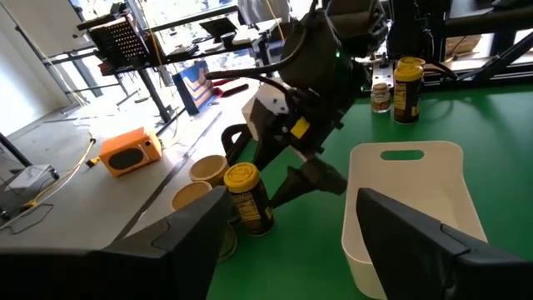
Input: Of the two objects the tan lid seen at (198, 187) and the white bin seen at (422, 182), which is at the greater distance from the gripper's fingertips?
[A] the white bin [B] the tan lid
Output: [A] the white bin
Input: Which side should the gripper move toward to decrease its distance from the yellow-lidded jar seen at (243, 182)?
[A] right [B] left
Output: [B] left
